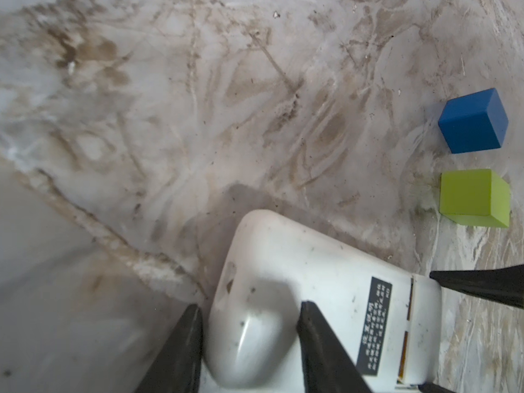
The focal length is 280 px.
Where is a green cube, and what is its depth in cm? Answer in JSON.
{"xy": [476, 193], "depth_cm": 18.4}
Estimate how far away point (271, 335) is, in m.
0.094
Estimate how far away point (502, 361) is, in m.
0.232
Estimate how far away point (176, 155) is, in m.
0.104
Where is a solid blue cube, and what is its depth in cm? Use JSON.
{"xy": [473, 120], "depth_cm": 19.4}
